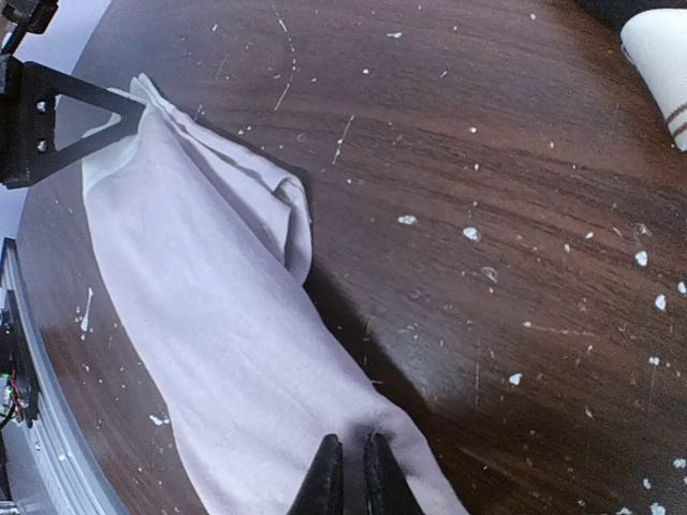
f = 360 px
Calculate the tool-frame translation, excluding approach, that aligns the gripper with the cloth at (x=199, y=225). 6.0cm left; 4.4cm up
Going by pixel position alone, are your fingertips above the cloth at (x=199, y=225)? no
